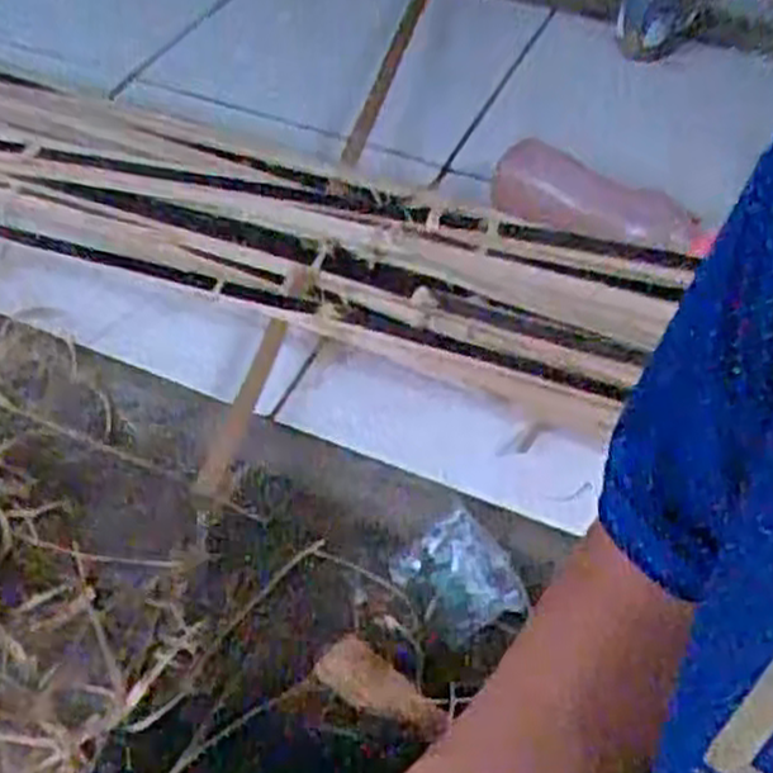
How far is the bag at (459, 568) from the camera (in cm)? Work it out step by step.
Opposite edges: (444, 515), (524, 616)
Physical size ≈ 9.9 cm
Apparent size = √((524 - 444)² + (616 - 515)²) = 129 px
Focal length ≈ 1000 px
Depth = focal length · physical size / apparent size = 1000 · 9.9 / 129 = 76.7 cm
